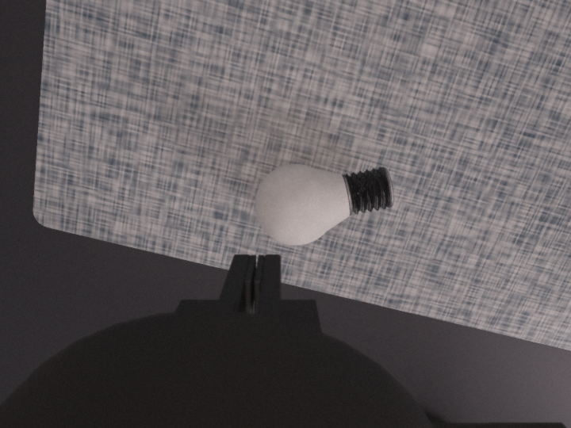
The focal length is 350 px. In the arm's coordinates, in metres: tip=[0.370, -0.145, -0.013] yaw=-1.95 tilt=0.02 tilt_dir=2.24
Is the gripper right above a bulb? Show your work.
Bulb: at (316, 200)
Spot straight below the gripper: (264, 230)
Error right in the picture ≈ 0.029 m
Error up in the picture ≈ 0.021 m
Picture right, in the arm's axes = (cos(yaw), sin(yaw)) = (cos(-1.95), sin(-1.95)) = (-0.370, -0.929)
Picture up, in the arm's axes = (-sin(yaw), cos(yaw)) = (0.929, -0.370)
Move = error right × picture right + error up × picture up = 0.029 × (-0.370, -0.929) + 0.021 × (0.929, -0.370) = (0.009, -0.035) m
Goal = tip + move = (0.370, -0.145) + (0.009, -0.035) = (0.379, -0.180) m
Length of the move = √(0.009² + (-0.035)²) = 0.036 m
Lined up (within 0.02 m)? 0.036 ≥ 0.02, so no
